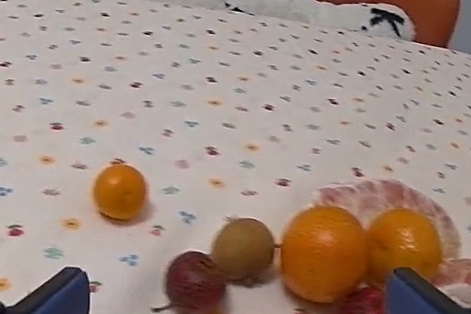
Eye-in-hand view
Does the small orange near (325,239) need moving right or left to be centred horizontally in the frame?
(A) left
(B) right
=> (A) left
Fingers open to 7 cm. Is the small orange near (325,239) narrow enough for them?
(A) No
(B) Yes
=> (B) Yes
